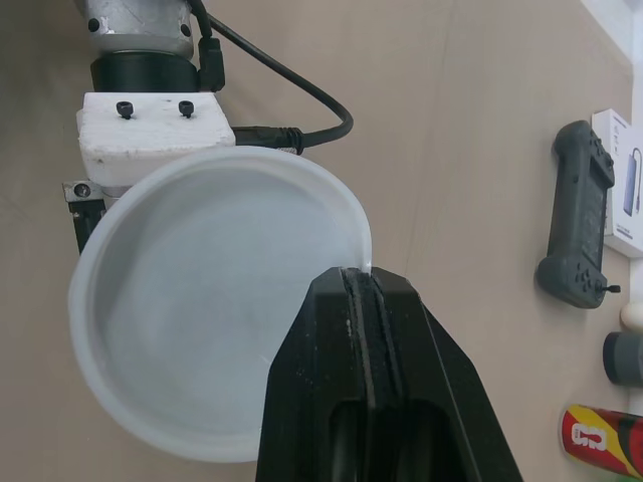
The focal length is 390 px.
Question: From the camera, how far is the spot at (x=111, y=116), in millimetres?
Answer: Estimated at 144 millimetres.

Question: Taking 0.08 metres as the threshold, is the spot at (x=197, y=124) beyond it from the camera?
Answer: yes

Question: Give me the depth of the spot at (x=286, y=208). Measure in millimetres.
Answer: Close to 105 millimetres.

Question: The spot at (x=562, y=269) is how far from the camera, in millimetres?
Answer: I'd say 390 millimetres.

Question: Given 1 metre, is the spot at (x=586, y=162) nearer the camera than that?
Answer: yes

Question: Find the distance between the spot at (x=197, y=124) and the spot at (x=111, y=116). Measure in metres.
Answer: 0.030 metres or so.

